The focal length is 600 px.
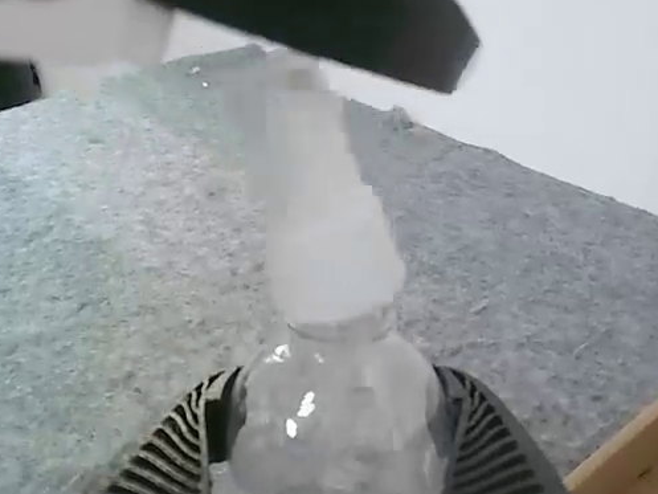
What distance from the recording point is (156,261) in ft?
1.317

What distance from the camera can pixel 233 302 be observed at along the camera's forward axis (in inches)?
14.52

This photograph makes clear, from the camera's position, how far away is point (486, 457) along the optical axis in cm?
9.4

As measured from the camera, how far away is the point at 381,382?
0.349 ft

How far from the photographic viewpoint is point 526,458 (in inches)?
3.67

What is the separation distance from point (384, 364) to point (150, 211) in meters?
0.370

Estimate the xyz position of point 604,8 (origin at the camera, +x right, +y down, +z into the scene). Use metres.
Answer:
(0.213, -0.184, 0.457)

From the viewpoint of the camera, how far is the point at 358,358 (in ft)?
0.341

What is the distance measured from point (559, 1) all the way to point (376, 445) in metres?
0.471

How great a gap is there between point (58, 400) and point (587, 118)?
450 millimetres

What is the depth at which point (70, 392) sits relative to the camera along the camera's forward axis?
31.3 centimetres

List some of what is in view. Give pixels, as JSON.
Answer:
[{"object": "clear bottle", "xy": [329, 445]}]

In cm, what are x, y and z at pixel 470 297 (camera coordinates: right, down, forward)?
(9.1, 3.2, 37.8)

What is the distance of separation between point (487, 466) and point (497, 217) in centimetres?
37.0

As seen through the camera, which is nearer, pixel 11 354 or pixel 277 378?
pixel 277 378

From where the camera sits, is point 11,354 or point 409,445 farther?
point 11,354

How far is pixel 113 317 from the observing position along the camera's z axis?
14.19 inches

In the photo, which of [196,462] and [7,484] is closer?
[196,462]
